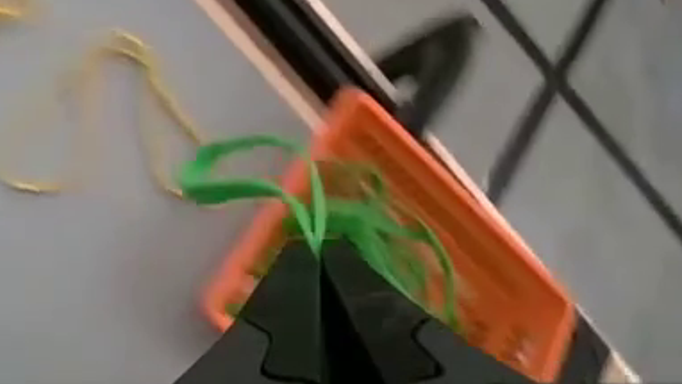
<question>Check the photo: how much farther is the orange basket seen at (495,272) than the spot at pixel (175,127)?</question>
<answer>3.9 cm.</answer>
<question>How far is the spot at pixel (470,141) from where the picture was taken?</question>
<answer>161.4 cm.</answer>
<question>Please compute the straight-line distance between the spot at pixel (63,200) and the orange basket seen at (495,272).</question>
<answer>19.9 cm.</answer>
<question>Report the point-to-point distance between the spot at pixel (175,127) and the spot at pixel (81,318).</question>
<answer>9.0 cm.</answer>
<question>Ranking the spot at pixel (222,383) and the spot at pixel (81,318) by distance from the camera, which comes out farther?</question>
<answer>The spot at pixel (81,318).</answer>
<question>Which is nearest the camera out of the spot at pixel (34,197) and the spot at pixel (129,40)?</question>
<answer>The spot at pixel (34,197).</answer>
